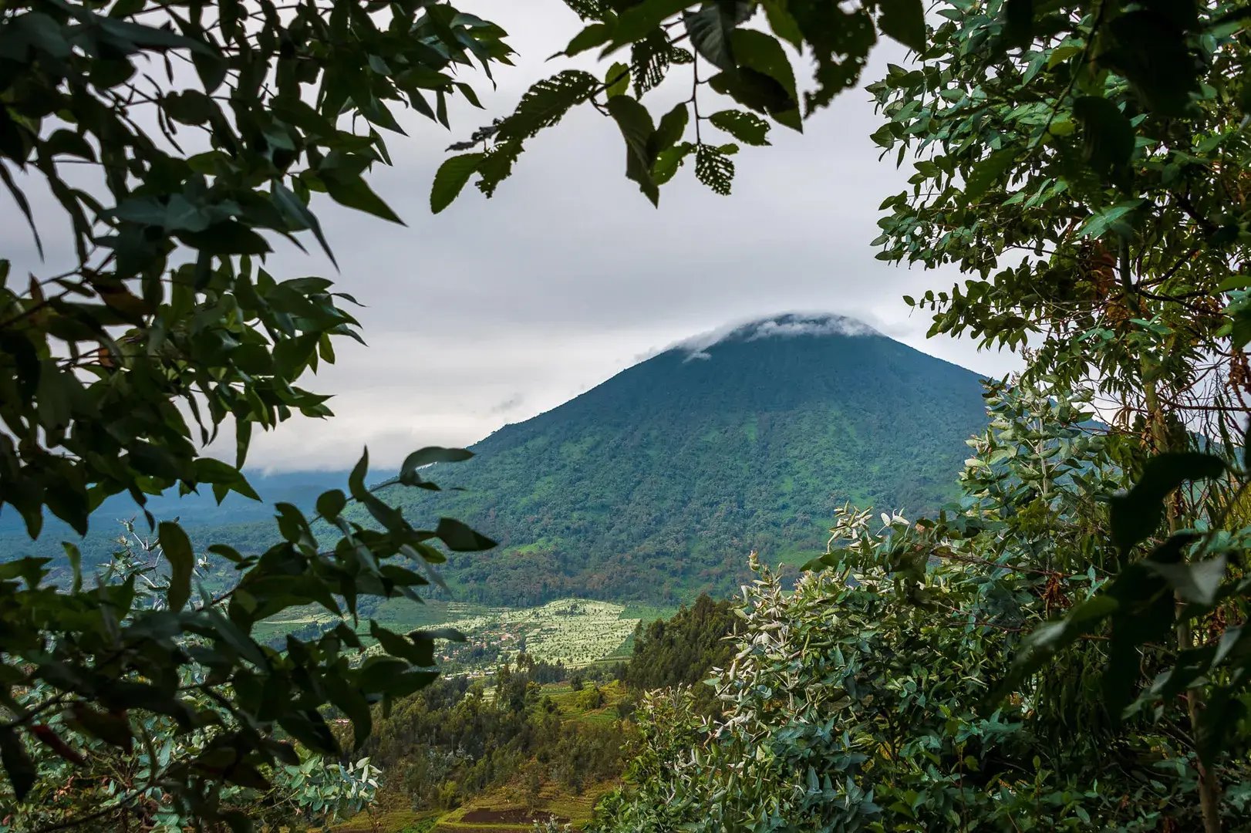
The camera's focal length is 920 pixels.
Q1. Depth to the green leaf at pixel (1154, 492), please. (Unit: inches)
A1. 29 in.

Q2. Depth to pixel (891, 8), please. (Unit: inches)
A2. 29 in.

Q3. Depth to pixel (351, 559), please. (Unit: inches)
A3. 30 in.

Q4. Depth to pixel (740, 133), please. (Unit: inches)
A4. 29 in.

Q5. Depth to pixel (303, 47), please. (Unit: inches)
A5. 30 in.

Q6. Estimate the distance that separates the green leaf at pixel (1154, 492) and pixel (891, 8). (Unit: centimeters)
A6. 44 cm.

